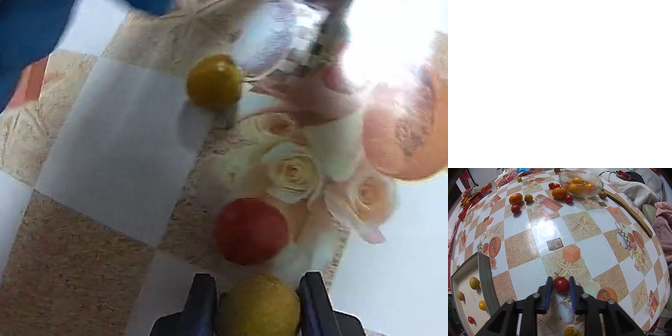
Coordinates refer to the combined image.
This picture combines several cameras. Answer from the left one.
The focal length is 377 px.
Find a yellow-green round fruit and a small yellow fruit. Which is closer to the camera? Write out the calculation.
Yellow-green round fruit: at (259, 314), depth ~ 10.6 cm
Small yellow fruit: at (213, 81), depth ~ 13.8 cm
Depths: 10.6 < 13.8
Closer to the camera: yellow-green round fruit
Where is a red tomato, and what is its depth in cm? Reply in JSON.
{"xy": [251, 230], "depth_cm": 13.0}
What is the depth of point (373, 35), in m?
0.154
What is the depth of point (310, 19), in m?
0.157
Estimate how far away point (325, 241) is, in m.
0.135
